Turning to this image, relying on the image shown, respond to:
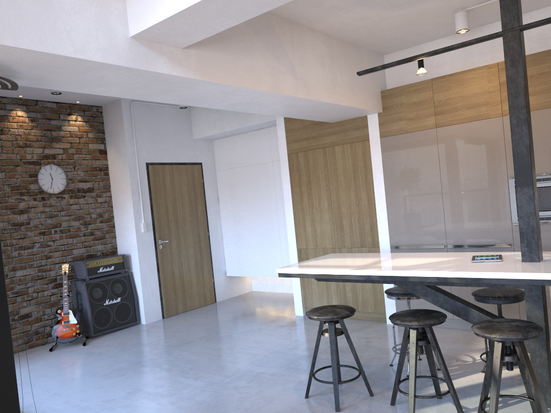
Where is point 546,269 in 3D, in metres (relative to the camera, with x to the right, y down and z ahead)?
(1.52, 0.31, 2.67)

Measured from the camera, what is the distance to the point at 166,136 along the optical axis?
22.0ft

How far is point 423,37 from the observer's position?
4595 millimetres

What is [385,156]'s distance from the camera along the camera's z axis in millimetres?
4997

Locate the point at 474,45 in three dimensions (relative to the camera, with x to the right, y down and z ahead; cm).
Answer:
(187, -158, 450)

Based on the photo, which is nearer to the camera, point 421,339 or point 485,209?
point 421,339

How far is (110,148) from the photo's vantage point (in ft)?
21.1

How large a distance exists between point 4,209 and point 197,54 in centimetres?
368

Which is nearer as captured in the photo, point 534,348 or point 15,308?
point 534,348

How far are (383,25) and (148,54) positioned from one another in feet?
7.57

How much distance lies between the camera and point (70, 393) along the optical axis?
13.1ft

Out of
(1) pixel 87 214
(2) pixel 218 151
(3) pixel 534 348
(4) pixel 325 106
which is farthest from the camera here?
(2) pixel 218 151

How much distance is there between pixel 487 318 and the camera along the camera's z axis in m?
3.13

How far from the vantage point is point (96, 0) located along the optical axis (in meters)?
2.49

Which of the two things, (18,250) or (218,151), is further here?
(218,151)

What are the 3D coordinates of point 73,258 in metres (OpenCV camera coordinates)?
(-2.55, 0.56, 6.04)

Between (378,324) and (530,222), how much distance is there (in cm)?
256

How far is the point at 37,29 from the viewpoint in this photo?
2247 millimetres

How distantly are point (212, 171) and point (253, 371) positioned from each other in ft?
12.8

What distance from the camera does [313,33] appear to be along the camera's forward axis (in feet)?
13.3

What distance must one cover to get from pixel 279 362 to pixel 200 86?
8.16 feet

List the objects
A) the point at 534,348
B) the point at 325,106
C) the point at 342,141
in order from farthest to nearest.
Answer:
the point at 342,141, the point at 325,106, the point at 534,348

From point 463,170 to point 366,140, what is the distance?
1.07 meters
